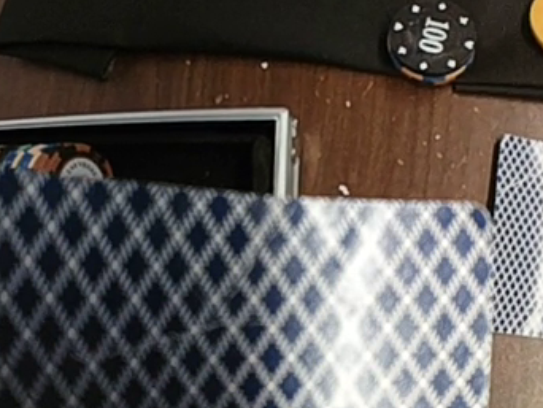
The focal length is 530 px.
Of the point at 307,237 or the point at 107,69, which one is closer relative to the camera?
the point at 307,237

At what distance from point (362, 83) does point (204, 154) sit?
0.263 ft

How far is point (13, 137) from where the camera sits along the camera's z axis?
0.251 meters

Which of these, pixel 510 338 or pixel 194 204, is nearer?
pixel 194 204

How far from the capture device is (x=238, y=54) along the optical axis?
0.253m

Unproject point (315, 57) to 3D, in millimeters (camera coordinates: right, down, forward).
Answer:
(21, -68, 243)

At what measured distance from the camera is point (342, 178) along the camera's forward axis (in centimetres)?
23.7

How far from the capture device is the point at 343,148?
238 mm

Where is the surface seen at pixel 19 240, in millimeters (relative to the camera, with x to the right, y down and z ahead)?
(-21, 3, 42)

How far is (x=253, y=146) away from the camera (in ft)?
0.710

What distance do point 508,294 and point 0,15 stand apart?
310 millimetres

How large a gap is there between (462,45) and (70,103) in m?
0.206

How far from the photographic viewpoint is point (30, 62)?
0.293 m

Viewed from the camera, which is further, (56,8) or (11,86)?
(11,86)

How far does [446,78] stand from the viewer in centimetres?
21.6

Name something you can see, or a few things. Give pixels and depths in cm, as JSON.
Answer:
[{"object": "card", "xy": [194, 381], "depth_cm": 4.7}]

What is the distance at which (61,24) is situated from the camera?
0.268 meters

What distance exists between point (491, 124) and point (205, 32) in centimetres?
14.3
